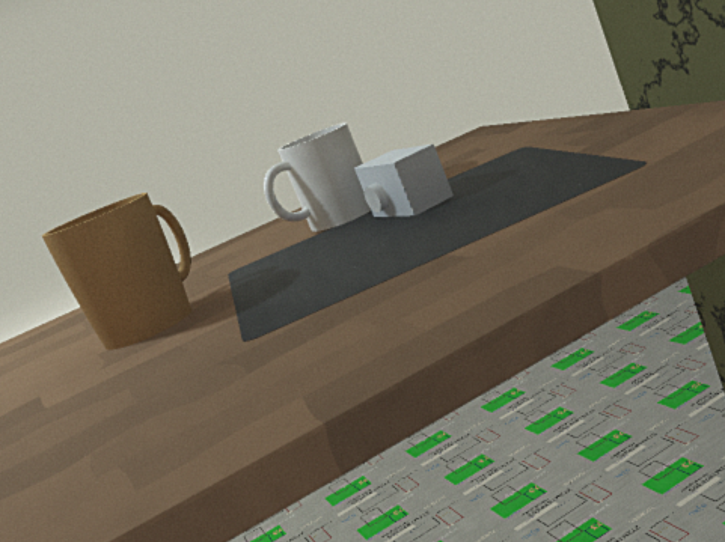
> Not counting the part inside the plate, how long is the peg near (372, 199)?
about 1.0 cm
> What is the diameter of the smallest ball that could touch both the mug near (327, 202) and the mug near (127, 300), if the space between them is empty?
about 10.3 cm
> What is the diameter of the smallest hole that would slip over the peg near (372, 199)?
about 2.7 cm
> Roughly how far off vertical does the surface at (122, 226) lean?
about 1°
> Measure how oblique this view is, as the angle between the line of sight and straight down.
about 77°
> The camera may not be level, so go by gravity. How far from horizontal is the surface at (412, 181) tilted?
about 90°
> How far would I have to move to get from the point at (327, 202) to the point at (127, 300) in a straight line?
about 24.7 cm
